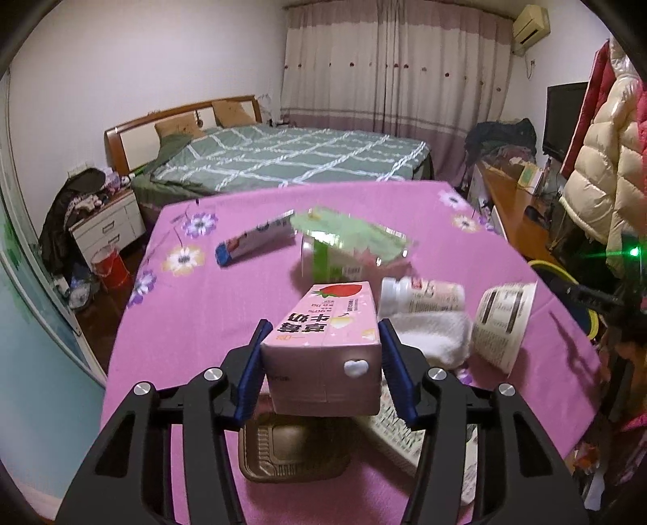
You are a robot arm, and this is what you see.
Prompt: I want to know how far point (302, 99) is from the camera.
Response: 297.0cm

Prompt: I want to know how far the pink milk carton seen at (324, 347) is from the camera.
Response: 9.4cm

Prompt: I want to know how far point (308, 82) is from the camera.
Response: 278.0cm

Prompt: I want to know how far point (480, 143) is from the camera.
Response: 181.5cm

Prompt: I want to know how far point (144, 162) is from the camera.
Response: 167.0cm

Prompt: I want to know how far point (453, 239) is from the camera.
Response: 37.1cm

